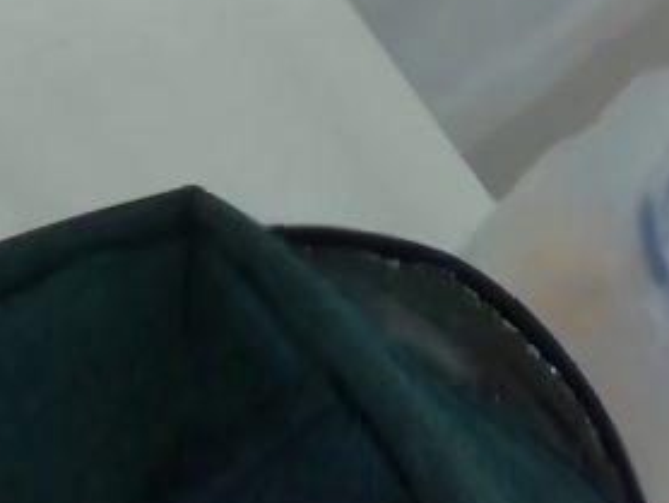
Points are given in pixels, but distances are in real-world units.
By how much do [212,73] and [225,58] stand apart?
2.1 centimetres

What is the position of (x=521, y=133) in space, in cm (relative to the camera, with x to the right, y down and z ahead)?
(22.4, -14.4, 179.9)

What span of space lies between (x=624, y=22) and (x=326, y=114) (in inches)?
38.54

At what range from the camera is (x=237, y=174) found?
67.6 centimetres

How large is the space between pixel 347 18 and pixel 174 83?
23.6 centimetres

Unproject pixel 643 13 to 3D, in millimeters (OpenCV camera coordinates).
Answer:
(348, -271, 1693)

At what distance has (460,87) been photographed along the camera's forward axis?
1450 millimetres

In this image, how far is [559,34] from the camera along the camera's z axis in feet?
4.975

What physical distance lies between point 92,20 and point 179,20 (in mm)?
75

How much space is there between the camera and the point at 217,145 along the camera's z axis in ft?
2.222

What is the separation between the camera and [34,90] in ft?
1.922

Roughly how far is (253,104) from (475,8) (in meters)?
0.518

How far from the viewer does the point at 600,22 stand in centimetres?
159.5

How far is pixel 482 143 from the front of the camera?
1.806 meters

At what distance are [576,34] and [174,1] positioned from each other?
0.917 meters

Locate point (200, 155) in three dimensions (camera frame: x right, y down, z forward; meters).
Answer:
(-0.060, -0.043, 0.660)

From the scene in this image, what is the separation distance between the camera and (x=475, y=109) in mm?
1607

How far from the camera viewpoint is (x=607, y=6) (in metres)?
1.539
